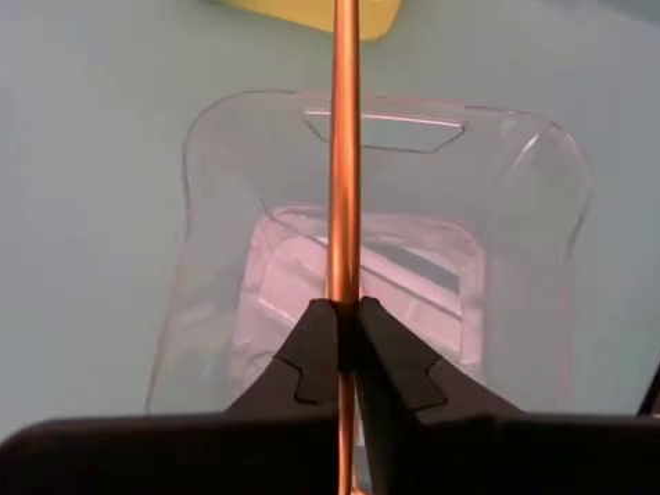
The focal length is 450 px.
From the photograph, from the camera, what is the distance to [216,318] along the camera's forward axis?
284 millimetres

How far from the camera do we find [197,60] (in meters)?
0.341

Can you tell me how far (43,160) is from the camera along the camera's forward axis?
1.059 feet

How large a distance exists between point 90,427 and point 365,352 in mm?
58

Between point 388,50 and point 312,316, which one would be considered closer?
point 312,316

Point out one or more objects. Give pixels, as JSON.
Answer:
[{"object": "copper spoon", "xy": [344, 165]}]

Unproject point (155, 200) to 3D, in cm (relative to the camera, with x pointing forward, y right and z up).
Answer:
(30.9, -12.2, 3.3)

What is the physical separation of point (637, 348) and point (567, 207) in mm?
92

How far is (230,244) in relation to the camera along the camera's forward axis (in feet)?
0.976

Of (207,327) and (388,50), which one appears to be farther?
(388,50)

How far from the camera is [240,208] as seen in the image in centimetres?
30.4

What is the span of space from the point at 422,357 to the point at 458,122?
0.271 meters

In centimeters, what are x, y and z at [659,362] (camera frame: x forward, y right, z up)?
(26.2, 18.6, -6.5)

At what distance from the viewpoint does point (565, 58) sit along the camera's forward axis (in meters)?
0.325

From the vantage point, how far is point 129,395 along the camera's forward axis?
0.273 metres

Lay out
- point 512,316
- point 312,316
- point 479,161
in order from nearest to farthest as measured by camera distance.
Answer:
point 312,316 < point 512,316 < point 479,161

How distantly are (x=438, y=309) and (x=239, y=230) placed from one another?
0.452ft

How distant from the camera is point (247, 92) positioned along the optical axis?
1.084 ft
